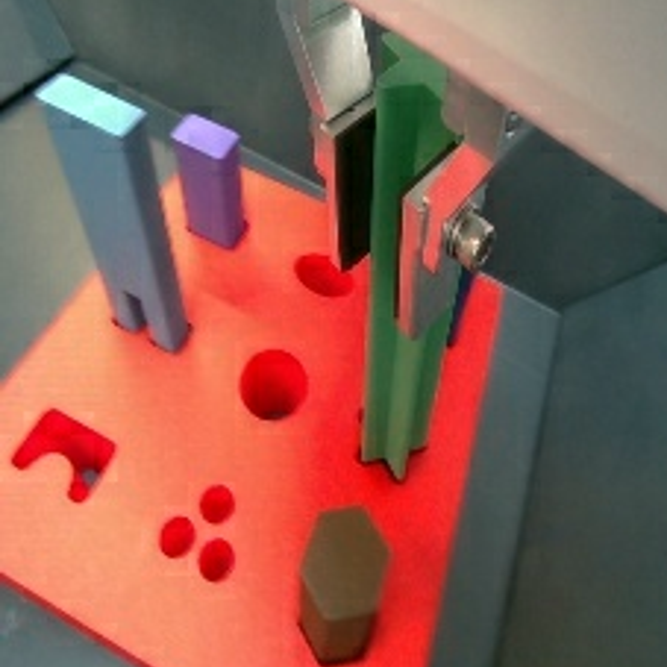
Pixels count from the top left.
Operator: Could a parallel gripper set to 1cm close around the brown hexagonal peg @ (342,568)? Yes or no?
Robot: No.
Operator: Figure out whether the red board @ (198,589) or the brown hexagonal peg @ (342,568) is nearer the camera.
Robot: The brown hexagonal peg.
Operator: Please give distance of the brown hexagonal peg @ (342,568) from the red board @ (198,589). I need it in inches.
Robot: 3.1in.
